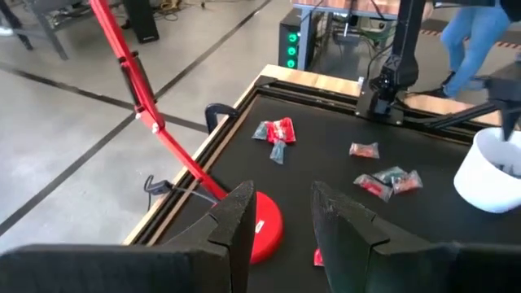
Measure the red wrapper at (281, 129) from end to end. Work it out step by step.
Physical span ≈ 6.6 cm
Edge pixels: (268, 131), (293, 129)
Apparent span = √((293 - 268)² + (131 - 129)²) = 25 px
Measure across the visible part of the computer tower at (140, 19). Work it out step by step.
Physical span ≈ 26.7 cm
Edge pixels: (131, 23), (153, 15)
Apparent span = √((153 - 131)² + (23 - 15)²) = 23 px
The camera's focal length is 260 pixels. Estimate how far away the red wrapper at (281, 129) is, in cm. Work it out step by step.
Depth = focal length · physical span / apparent span = 260 · 6.6 / 25 = 68.6 cm
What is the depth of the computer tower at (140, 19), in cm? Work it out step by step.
Depth = focal length · physical span / apparent span = 260 · 26.7 / 23 = 301.8 cm
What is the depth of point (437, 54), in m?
2.743
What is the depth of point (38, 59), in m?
2.895
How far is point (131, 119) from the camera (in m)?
2.145
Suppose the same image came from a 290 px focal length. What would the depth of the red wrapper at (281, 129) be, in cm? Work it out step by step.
Depth = focal length · physical span / apparent span = 290 · 6.6 / 25 = 76.6 cm
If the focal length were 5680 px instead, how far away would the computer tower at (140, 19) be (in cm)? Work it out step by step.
Depth = focal length · physical span / apparent span = 5680 · 26.7 / 23 = 6593.7 cm
